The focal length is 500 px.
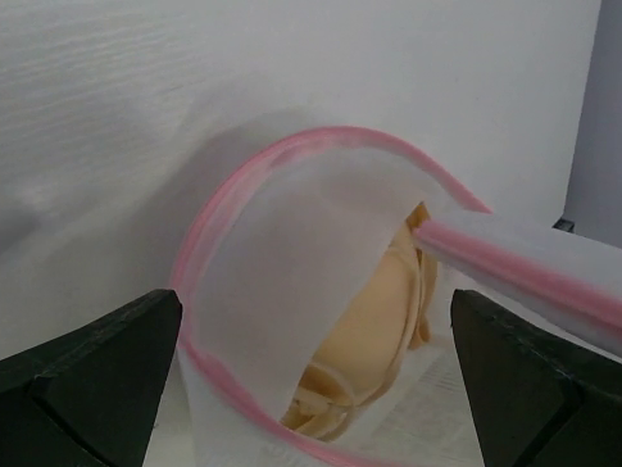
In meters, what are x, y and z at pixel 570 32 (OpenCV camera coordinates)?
(0.260, -0.202, 0.493)

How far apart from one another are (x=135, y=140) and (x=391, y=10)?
16.4cm

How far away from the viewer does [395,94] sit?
29.8cm

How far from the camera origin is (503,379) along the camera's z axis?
0.338ft

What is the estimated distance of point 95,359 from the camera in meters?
0.099

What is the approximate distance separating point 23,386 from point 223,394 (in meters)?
0.114

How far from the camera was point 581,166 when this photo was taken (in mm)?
667

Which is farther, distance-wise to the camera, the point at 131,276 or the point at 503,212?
the point at 503,212

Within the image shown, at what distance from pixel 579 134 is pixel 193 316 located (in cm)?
62.5

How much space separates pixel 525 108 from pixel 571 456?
446 millimetres

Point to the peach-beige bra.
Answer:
(369, 340)

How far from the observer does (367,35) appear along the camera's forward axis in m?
0.263

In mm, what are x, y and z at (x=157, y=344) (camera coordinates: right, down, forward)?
(-40, 29, 133)

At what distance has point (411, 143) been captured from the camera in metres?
0.327

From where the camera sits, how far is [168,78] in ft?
0.618

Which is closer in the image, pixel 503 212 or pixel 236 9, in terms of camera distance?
pixel 236 9

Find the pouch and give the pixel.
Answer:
(264, 248)

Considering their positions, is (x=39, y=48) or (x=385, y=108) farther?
(x=385, y=108)

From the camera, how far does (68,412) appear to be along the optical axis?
89mm
